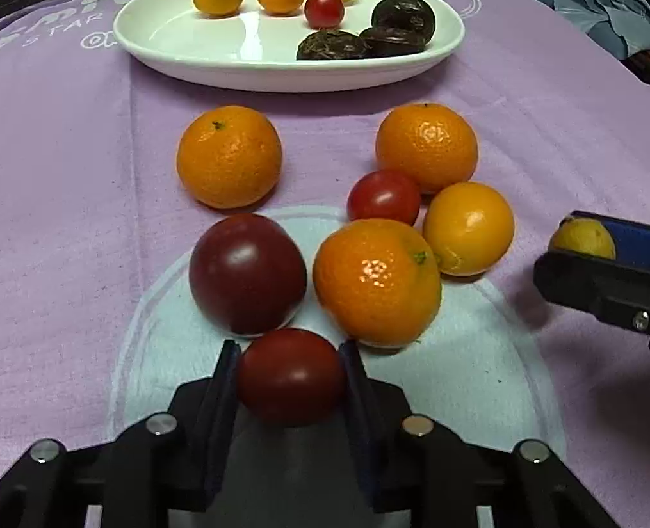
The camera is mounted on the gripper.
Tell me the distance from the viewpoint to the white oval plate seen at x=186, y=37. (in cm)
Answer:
24.3 cm
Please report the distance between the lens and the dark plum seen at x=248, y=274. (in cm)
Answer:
10.9 cm
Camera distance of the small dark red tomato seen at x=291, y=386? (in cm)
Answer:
9.8 cm
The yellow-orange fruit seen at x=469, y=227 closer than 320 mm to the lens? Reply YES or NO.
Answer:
YES
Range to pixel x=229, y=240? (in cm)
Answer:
11.2 cm
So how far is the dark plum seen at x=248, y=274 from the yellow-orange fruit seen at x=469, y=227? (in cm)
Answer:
7.6 cm
